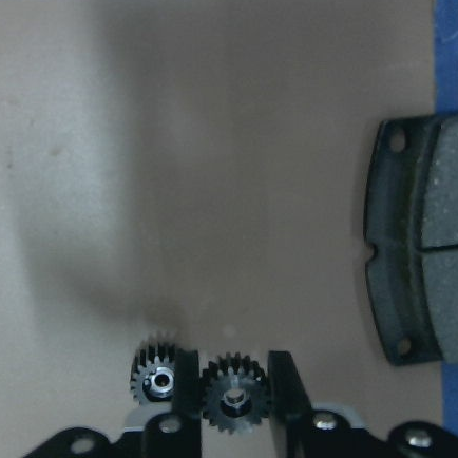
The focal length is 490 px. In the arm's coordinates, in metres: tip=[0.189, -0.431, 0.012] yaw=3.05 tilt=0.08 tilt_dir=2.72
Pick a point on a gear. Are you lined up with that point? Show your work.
Gear: pixel (235, 397)
Where the gripper would land: (225, 356)
Error right in the picture ≈ -0.003 m
Error up in the picture ≈ 0.007 m, ignoring height (the point only appears below the landing spot because of the viewpoint)
Picture right, in the arm's axes = (cos(yaw), sin(yaw)) = (cos(3.05), sin(3.05)) = (-0.996, 0.091)
Picture up, in the arm's axes = (-sin(yaw), cos(yaw)) = (-0.091, -0.996)
Move = error right × picture right + error up × picture up = -0.003 × (-0.996, 0.091) + 0.007 × (-0.091, -0.996) = (0.002, -0.007) m
New position = tip + move = (0.189, -0.431) + (0.002, -0.007) = (0.191, -0.438) m
Length of the move = √(0.002² + (-0.007)²) = 0.007 m
Lined up (within 0.02 m)? 0.007 < 0.02, so yes
